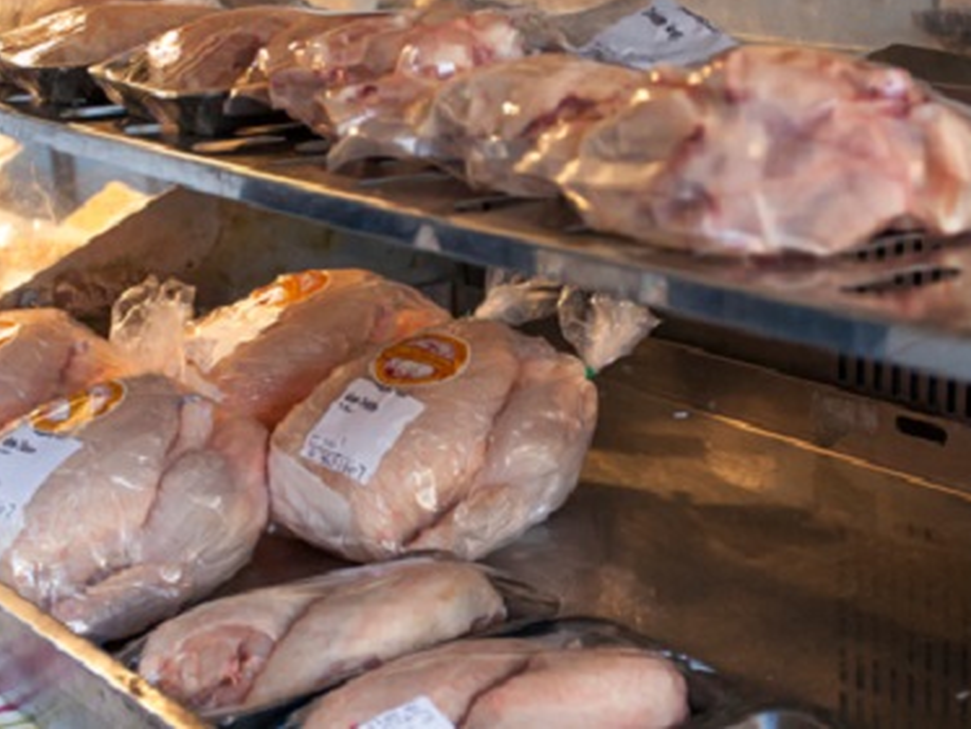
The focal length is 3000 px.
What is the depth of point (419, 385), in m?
2.312
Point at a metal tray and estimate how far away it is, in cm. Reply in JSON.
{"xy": [183, 105], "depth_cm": 214.1}
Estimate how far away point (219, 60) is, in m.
2.185
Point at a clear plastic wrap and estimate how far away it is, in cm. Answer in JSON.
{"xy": [782, 156], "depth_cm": 174.3}
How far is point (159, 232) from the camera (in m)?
2.759
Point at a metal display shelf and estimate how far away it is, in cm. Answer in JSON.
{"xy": [839, 304], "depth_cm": 163.4}
